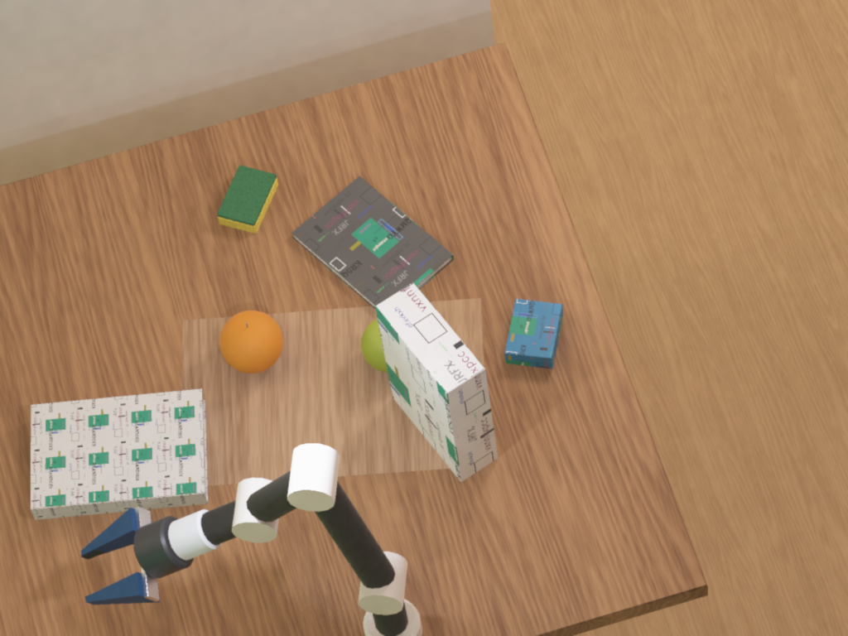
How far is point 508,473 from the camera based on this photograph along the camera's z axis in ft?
13.878

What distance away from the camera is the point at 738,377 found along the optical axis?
17.187ft

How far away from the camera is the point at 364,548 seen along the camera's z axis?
389.4 centimetres

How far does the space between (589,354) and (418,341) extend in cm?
32.9

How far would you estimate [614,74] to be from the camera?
18.256 ft

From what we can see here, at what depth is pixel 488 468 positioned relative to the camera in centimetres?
423.7

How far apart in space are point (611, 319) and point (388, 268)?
38.99 inches

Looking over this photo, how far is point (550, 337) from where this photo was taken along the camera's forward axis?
4.297m

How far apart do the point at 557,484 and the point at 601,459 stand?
0.219 feet

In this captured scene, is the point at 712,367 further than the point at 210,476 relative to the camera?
Yes

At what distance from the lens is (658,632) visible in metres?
5.020

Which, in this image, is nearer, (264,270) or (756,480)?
(264,270)

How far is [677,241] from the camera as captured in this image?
17.653 ft

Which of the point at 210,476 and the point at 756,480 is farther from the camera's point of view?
the point at 756,480

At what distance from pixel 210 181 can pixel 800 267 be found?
1235mm

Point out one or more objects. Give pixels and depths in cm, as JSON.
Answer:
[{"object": "box", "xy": [533, 334], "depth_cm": 430.2}]

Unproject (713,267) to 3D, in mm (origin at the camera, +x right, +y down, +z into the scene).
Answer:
(474, -83, 5349)

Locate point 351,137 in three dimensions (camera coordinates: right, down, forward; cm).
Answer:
(-10.0, -25.0, 452.3)
